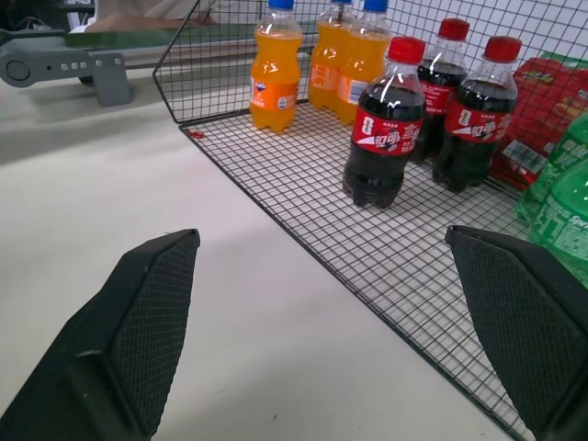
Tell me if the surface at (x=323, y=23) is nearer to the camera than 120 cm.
Yes
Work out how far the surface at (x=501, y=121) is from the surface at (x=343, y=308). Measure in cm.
Roughly 24.5 cm
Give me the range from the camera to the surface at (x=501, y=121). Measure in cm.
Roughly 34.9 cm
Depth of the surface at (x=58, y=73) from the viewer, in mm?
Roughly 434 mm
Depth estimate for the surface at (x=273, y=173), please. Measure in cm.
Roughly 40.3 cm
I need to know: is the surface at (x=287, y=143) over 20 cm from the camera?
Yes
